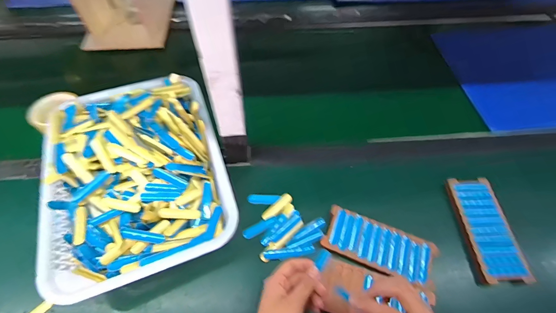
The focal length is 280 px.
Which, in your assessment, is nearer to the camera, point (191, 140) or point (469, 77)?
point (191, 140)

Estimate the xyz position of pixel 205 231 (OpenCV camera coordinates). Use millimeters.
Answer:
(-112, 115, 426)

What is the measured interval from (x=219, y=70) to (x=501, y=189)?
0.78 meters

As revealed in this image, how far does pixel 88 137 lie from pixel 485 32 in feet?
3.62

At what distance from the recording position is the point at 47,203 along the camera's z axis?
0.41 meters

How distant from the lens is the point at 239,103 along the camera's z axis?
39.3 centimetres

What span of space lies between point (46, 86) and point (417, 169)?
988mm

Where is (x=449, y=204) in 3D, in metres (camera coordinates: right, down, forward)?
(0.305, 0.086, 0.493)

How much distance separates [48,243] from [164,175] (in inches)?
6.88

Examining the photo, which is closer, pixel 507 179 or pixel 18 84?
pixel 507 179

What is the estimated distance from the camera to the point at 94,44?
697 millimetres

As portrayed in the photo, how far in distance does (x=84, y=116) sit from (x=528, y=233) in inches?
40.99

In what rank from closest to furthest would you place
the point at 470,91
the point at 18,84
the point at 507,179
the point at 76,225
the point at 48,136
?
the point at 76,225 < the point at 48,136 < the point at 507,179 < the point at 18,84 < the point at 470,91

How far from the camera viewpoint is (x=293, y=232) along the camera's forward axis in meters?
0.47

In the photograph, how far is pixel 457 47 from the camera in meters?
1.00

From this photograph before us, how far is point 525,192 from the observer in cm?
66.7

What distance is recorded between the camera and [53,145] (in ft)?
1.50

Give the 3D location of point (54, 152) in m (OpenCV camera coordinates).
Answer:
(-0.362, -0.006, 0.447)

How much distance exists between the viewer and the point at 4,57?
39.42 inches

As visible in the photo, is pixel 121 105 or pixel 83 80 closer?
pixel 121 105

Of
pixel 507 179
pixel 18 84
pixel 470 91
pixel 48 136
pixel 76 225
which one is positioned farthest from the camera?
pixel 470 91

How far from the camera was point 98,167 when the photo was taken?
453 mm

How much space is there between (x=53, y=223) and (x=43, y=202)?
35mm
